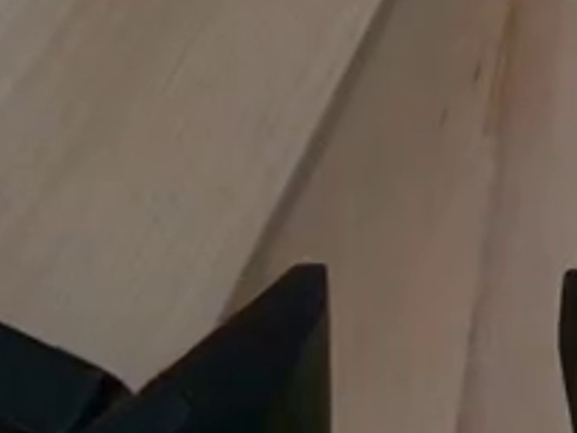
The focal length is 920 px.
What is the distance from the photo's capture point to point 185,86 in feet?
0.599

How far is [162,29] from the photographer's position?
0.189 metres

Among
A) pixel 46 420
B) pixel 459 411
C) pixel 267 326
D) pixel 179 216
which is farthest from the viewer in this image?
pixel 459 411

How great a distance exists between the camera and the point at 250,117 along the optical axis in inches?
7.01

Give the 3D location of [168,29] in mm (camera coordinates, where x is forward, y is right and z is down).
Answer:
(189, -24, -38)

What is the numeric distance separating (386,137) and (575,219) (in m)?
0.075

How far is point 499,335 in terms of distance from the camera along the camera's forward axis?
303 millimetres

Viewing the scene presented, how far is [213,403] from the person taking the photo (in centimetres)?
7.2

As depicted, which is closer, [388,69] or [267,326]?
[267,326]

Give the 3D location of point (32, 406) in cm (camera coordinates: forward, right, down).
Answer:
(12.3, -3.3, 2.4)

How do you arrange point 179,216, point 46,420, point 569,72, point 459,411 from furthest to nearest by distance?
1. point 569,72
2. point 459,411
3. point 179,216
4. point 46,420

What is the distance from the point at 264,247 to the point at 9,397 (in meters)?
0.060

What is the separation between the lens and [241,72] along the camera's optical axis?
0.183 m

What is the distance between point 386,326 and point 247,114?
14.8 centimetres

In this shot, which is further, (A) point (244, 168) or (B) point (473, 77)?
(B) point (473, 77)

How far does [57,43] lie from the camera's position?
0.190 m

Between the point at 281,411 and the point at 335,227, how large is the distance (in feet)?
0.836

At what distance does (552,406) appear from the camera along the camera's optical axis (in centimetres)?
29.2

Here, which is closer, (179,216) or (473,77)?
(179,216)

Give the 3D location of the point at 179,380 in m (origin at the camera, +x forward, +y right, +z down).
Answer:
(0.076, -0.009, 0.013)

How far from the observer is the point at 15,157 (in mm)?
179

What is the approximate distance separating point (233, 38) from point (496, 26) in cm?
19.8

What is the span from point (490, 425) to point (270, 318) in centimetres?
22.0
